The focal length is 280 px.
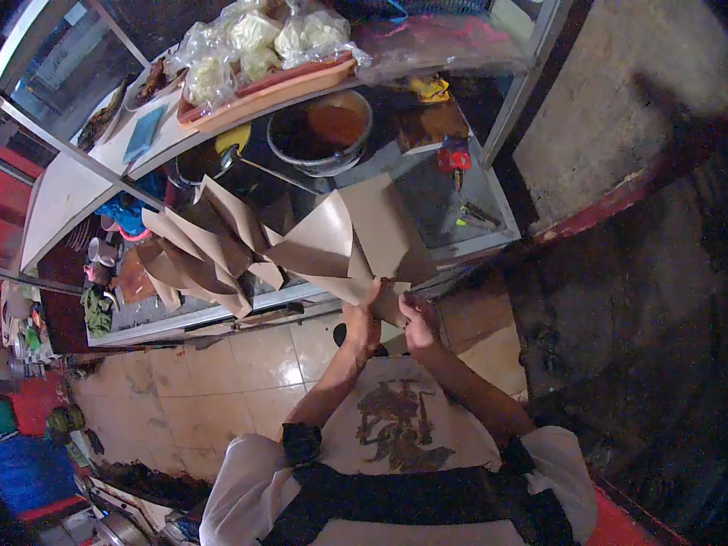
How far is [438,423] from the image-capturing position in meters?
0.335

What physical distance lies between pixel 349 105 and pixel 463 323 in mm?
1195

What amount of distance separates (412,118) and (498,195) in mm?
307

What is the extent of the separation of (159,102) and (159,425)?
213.4 centimetres

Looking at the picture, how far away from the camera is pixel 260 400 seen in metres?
1.471

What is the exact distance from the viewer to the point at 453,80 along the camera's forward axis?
638 mm

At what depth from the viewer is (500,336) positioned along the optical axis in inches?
53.30

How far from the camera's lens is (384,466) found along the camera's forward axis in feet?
0.840

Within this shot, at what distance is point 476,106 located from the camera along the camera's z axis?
0.629 metres

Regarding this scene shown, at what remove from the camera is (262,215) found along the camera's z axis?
1.901 ft

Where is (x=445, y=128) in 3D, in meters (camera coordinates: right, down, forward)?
(0.217, -0.380, 0.651)

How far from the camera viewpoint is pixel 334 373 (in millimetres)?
443

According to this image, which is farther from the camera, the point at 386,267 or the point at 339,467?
the point at 386,267

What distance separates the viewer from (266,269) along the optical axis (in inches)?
24.89

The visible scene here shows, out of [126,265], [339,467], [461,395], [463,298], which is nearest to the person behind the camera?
[339,467]

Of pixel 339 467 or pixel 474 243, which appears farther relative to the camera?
pixel 474 243

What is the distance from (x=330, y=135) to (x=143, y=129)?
427mm

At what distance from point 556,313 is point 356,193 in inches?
53.78

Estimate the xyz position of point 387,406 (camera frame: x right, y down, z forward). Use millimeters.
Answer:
(36, 202, 390)

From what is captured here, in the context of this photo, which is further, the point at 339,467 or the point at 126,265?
the point at 126,265

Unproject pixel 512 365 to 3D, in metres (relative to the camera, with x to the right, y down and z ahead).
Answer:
(0.774, 0.492, 1.268)

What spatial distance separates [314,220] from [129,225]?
59.6 cm

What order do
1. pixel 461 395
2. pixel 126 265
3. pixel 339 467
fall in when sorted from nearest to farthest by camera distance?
pixel 339 467 < pixel 461 395 < pixel 126 265
